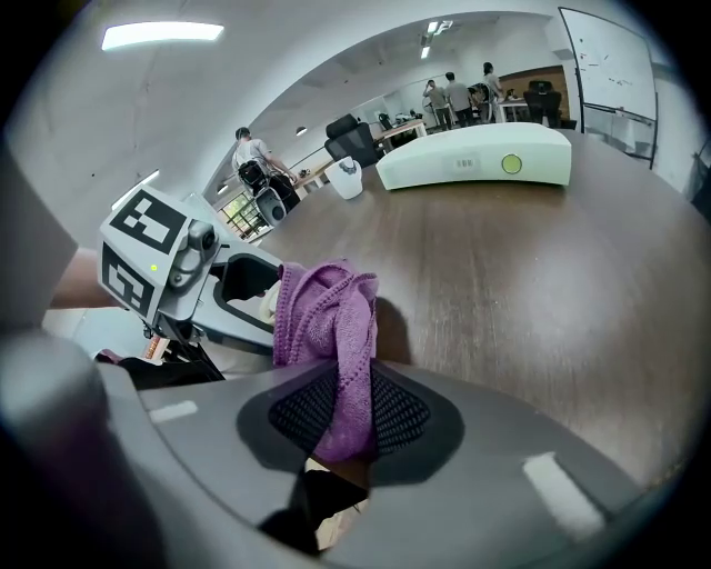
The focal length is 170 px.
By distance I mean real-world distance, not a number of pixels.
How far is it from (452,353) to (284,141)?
5862 millimetres

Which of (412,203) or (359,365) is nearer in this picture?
(359,365)

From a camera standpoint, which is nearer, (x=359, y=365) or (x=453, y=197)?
(x=359, y=365)

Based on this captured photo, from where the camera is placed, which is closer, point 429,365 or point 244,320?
point 429,365

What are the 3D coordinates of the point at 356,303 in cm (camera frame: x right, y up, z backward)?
(0.0, -1.8, -11.3)

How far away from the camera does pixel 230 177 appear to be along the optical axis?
382.4 cm

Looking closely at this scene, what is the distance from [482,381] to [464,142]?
0.991 feet

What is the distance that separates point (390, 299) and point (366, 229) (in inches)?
5.90

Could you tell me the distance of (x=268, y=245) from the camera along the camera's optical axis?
0.52m

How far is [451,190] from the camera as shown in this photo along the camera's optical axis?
0.23 m

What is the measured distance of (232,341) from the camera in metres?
0.12

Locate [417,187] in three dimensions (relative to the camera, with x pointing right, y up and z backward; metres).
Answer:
(0.117, 0.173, -0.289)

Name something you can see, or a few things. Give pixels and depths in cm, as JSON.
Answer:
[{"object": "purple cloth", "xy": [328, 317], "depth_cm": 10.8}]

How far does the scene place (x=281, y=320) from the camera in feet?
0.38

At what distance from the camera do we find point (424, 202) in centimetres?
24.0

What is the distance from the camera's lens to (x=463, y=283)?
0.13 metres

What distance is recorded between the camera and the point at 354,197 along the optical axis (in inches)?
16.10

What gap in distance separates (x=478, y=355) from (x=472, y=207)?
184 mm
